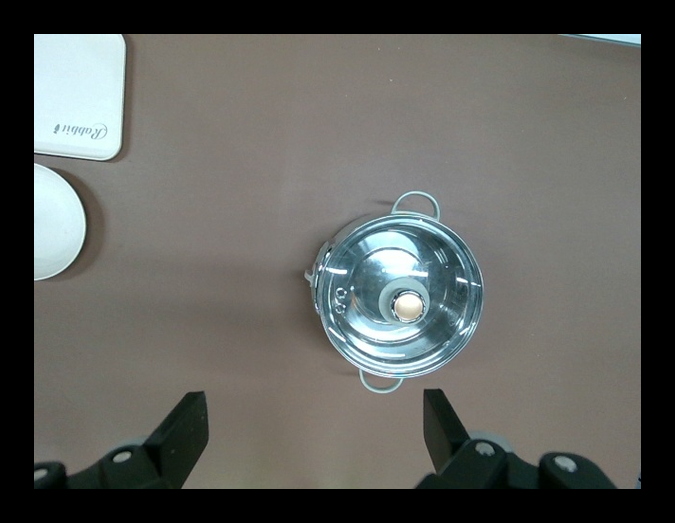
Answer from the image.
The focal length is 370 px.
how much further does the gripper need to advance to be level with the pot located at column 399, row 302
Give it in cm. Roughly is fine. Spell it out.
thirty-one centimetres

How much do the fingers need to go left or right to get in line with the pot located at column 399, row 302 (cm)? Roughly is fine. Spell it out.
right: nine centimetres

